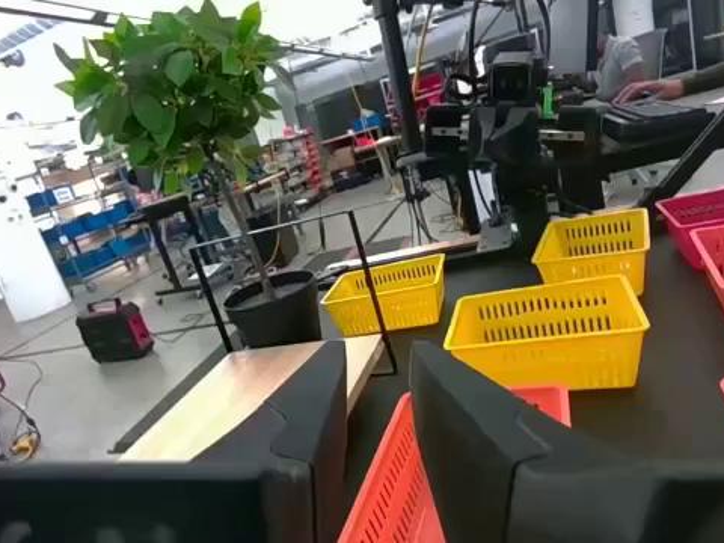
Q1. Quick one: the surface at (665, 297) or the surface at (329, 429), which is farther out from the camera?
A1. Looks like the surface at (665, 297).

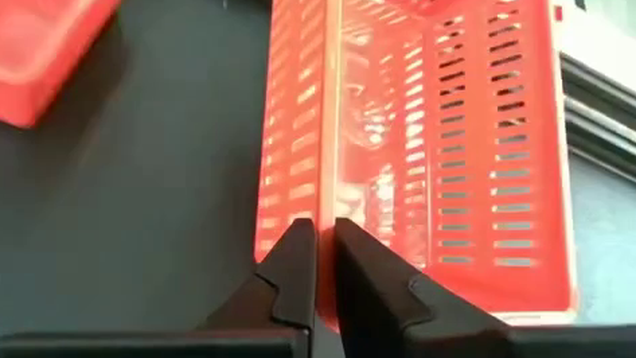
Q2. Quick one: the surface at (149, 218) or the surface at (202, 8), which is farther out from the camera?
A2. Looks like the surface at (202, 8).

